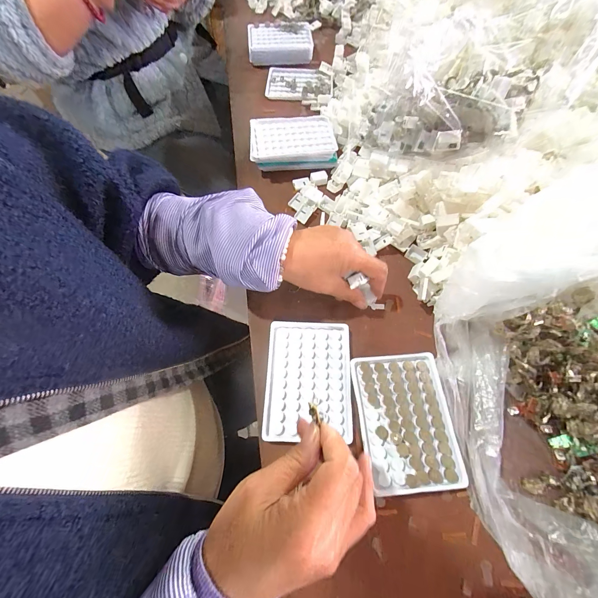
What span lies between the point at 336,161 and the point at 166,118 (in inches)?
20.75

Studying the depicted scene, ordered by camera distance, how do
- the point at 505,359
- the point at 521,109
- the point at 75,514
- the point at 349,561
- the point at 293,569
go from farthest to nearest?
the point at 521,109 → the point at 505,359 → the point at 349,561 → the point at 75,514 → the point at 293,569

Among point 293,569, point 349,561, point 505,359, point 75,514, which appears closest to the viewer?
point 293,569

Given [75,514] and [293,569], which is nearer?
[293,569]

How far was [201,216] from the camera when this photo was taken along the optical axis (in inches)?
11.81

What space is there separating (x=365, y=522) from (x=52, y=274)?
0.29 m

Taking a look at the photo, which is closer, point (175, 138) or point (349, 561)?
point (349, 561)

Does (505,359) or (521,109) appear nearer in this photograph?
(505,359)

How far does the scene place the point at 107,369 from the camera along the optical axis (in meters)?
0.22

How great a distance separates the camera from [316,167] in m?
0.45

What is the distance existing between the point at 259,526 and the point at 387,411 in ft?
0.56

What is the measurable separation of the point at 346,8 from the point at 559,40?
417mm

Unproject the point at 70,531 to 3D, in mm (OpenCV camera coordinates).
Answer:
(-143, 146, 171)

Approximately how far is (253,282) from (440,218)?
0.24 meters

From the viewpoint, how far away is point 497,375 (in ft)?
0.93

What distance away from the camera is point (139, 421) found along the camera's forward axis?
0.25 meters

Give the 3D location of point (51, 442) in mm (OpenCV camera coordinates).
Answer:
(-168, 97, 184)

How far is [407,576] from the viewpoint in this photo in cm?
24.7

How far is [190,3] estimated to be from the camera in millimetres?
657

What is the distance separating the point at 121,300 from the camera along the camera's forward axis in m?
0.23

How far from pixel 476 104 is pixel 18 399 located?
52.1 cm

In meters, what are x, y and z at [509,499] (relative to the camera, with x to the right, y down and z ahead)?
(0.199, 0.189, 0.258)

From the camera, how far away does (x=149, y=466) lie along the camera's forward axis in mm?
255
